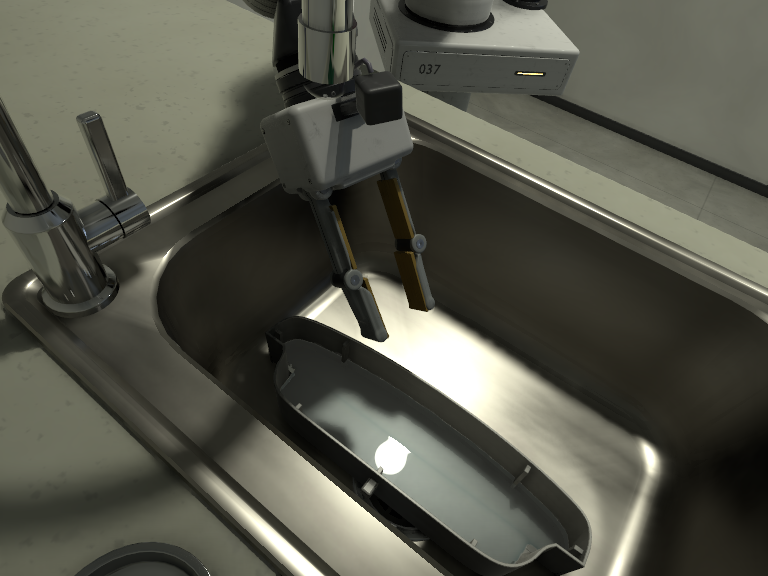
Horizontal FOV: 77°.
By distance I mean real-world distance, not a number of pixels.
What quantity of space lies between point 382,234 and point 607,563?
0.420m

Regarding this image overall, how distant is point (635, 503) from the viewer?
476mm

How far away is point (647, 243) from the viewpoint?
0.453m

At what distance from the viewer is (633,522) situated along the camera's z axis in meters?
0.463

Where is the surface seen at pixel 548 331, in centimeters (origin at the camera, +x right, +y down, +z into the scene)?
(19.1, 5.1, 55.9)

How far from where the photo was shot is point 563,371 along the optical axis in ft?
1.846

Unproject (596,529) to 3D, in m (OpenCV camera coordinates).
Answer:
(0.202, 0.229, 0.456)

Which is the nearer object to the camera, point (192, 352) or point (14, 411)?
point (14, 411)

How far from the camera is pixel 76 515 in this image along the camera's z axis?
255 millimetres

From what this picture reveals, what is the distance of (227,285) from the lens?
459mm

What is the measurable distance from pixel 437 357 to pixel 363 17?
1.405m

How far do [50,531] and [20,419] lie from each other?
73 mm

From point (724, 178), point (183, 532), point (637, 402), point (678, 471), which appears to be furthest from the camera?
point (724, 178)

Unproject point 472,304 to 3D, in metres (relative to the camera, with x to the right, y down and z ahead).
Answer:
(0.111, 0.021, 0.603)

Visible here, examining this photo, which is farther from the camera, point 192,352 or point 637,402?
point 637,402

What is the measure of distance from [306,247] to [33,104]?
30.8 centimetres

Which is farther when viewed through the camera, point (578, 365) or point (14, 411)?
point (578, 365)

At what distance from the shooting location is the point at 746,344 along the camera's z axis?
42.6 centimetres

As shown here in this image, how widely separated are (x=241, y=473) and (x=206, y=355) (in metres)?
0.218

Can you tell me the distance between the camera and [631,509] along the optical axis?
47.2 cm

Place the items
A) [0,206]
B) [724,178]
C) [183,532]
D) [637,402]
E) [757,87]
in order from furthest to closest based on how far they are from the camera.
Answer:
[724,178] > [757,87] > [637,402] > [0,206] > [183,532]

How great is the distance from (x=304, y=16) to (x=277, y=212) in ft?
0.914

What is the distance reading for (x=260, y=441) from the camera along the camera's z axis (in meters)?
0.290
